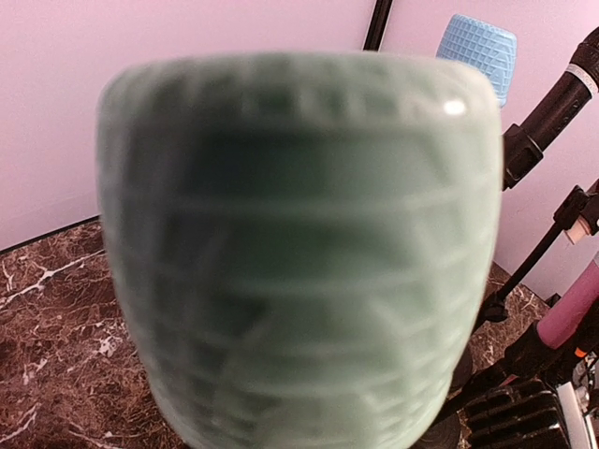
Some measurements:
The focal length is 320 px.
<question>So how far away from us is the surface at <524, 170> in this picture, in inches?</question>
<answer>About 9.2 in from the camera.</answer>
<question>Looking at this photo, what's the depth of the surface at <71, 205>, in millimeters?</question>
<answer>Estimated at 469 mm.</answer>
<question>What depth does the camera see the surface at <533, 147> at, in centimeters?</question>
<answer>21.9 cm, roughly.</answer>
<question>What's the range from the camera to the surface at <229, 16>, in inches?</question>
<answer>18.7 in, roughly.</answer>
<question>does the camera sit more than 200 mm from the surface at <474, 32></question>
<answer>No.</answer>
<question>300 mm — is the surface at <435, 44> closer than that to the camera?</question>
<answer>No.</answer>
